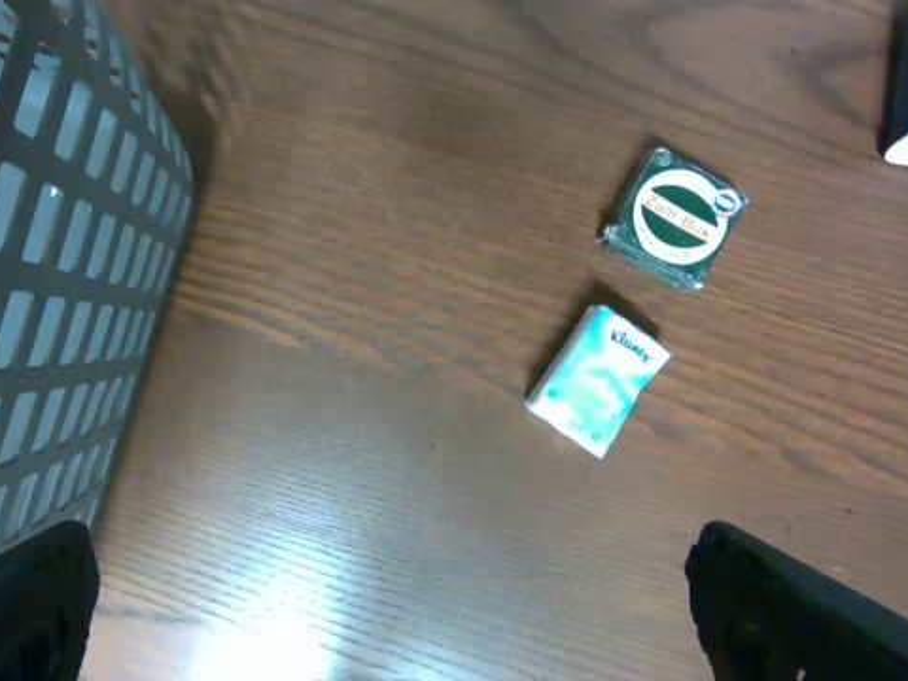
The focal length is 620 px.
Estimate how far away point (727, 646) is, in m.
0.082
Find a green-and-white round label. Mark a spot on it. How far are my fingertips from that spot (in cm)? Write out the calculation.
Where the fingertips would meet: pixel (381, 559), depth: about 9.5 cm
Green-and-white round label: pixel (681, 207), depth: about 35.7 cm
Forward = object depth - fingertip depth = 35.7 - 9.5 = 26.2 cm
Right of the fingertips: about 17.3 cm
Down from the fingertips: about -11.3 cm
Straight-line distance = sqrt(forward^2 + right^2 + down^2) = sqrt(26.2^2 + 17.3^2 + (-11.3)^2) = 33.4 cm
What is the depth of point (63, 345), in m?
0.250
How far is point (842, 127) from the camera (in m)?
0.382
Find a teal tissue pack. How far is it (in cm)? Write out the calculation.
Location: (611, 358)
Opposite edges: (563, 431), (635, 325)
Size in pixels = sqrt((635 - 563)^2 + (431 - 325)^2) = 128 px
True size: about 7.4 cm
Depth = focal length * true size / size in pixels = 620 * 7.4 / 128 = 35.8 cm
